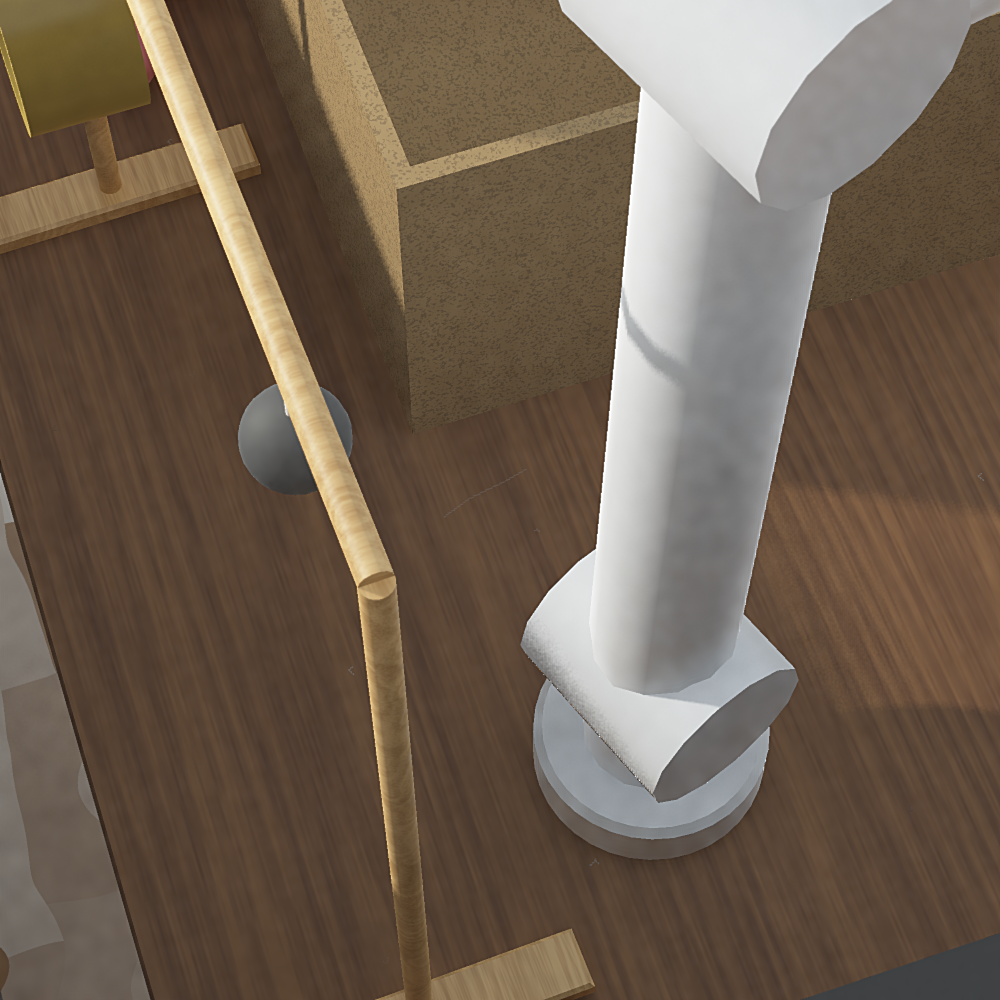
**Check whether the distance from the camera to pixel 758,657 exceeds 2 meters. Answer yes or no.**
no

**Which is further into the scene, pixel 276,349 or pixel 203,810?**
pixel 203,810

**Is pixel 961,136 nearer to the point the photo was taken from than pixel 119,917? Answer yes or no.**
yes

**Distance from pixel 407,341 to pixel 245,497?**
0.13 meters

